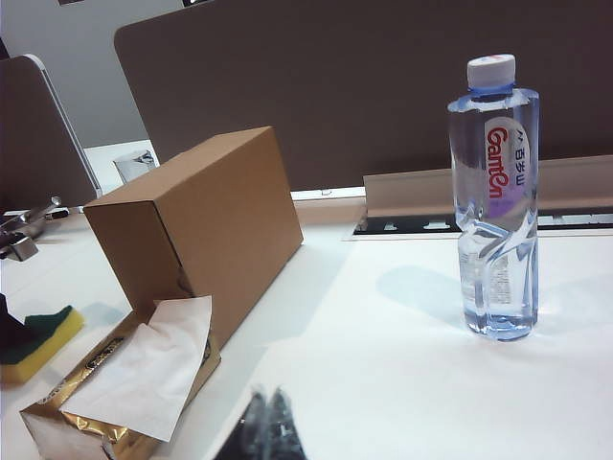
How far must the jaws travel forward to reach the level of the tissue pack? Roughly is fine.
Around 17 centimeters
In this picture, how far from the camera is the bottle? Roughly is fine.
Around 33 centimeters
Does the tissue pack appear on the right-hand side relative to the gripper? Yes or no?
No
Do you need to move left to be aligned with the bottle? Yes or no?
No
